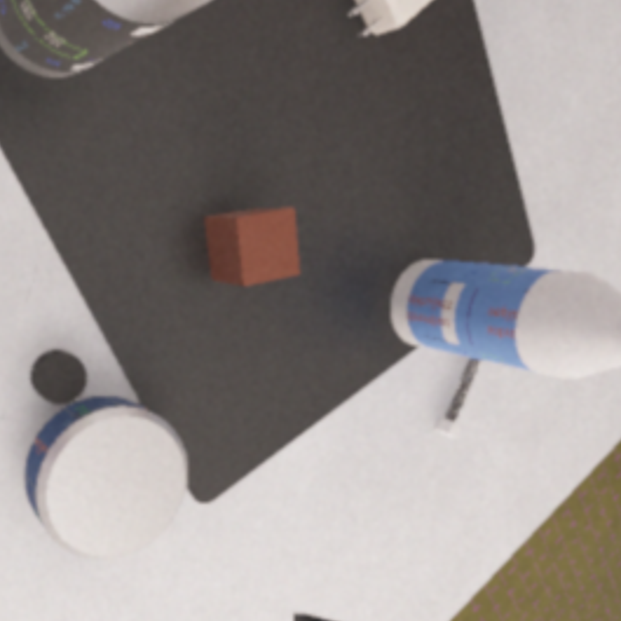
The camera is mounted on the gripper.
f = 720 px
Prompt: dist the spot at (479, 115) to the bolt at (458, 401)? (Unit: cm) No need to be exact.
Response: It comes to 20 cm.

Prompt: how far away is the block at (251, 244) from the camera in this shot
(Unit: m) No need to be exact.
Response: I'd estimate 0.39 m.

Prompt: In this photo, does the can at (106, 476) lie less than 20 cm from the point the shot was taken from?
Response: no

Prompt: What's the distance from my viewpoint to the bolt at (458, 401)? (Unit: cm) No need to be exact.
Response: Depth: 54 cm.

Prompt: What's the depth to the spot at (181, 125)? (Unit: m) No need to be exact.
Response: 0.39 m.

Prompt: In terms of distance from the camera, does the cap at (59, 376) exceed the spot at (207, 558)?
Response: no

